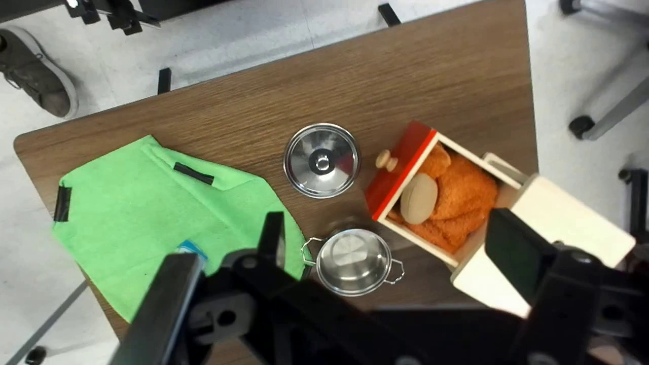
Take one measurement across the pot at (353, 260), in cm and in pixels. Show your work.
True size ≈ 9.7 cm
Edge pixels: (345, 229), (360, 295)
Size in the image = √((360 − 345)² + (295 − 229)²) = 68 px
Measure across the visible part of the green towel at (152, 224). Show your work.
True size ≈ 27.8 cm
Edge pixels: (65, 247), (275, 193)
Size in the image = √((275 − 65)² + (247 − 193)²) = 217 px
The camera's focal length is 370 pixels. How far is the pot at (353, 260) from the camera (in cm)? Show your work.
Depth = focal length × true size ÷ size in the image = 370 × 9.7 ÷ 68 = 52.8 cm
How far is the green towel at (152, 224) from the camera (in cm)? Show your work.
Depth = focal length × true size ÷ size in the image = 370 × 27.8 ÷ 217 = 47.4 cm
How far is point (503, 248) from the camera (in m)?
0.146
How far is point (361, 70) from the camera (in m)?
0.441
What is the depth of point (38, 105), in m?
1.103
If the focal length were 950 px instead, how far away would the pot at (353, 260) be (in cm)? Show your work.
Depth = focal length × true size ÷ size in the image = 950 × 9.7 ÷ 68 = 135.5 cm
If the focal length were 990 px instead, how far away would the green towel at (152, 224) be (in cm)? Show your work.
Depth = focal length × true size ÷ size in the image = 990 × 27.8 ÷ 217 = 126.8 cm
